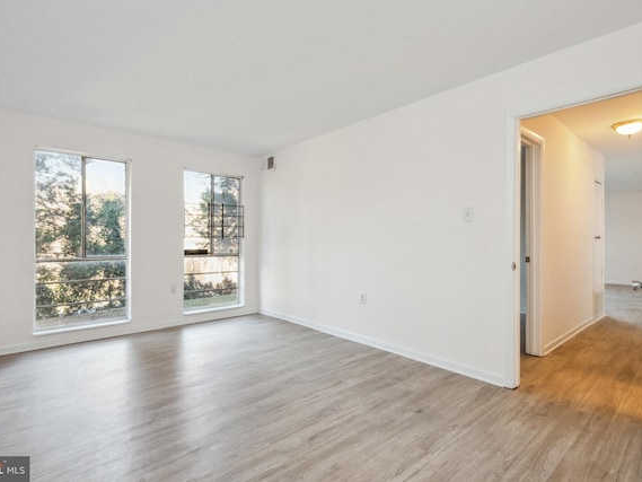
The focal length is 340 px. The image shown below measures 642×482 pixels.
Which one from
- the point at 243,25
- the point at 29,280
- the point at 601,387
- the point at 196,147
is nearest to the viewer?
the point at 243,25

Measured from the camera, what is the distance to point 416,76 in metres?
2.89

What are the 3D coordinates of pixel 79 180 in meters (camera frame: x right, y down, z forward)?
(-2.88, -0.73, 4.03)

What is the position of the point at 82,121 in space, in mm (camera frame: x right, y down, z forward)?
(-2733, -1373, 3882)

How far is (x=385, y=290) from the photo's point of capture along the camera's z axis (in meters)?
3.71

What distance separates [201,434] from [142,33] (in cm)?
258

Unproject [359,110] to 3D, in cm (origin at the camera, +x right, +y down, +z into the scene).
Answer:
(40, -138, 364)

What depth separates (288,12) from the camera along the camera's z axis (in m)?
2.06

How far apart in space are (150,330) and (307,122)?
3330mm

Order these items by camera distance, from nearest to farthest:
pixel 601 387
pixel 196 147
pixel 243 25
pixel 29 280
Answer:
pixel 243 25, pixel 601 387, pixel 29 280, pixel 196 147

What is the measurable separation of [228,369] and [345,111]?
2839mm

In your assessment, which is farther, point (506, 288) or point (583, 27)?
point (506, 288)

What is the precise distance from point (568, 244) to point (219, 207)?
467cm

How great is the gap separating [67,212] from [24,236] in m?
0.49

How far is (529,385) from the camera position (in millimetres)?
2820

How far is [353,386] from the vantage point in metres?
2.78

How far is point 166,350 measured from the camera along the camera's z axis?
3657 mm

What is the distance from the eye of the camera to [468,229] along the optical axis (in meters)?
3.03

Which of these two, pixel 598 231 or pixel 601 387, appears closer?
pixel 601 387

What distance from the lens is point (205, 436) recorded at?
6.73ft

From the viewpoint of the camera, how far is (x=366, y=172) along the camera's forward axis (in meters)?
3.93

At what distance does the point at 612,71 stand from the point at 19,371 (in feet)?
17.1
